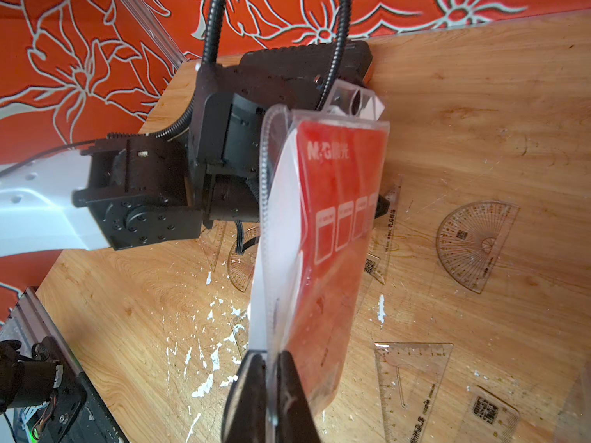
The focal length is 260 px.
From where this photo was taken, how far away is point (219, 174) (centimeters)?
21.1 centimeters or so.
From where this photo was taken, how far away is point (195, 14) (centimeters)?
62.6 centimeters or so.
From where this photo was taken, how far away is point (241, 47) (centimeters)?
65.4 centimeters or so.
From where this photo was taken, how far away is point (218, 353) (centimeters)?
35.2 centimeters or so.
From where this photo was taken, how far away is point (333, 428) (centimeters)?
27.4 centimeters or so.
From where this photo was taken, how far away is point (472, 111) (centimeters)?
35.8 centimeters or so.
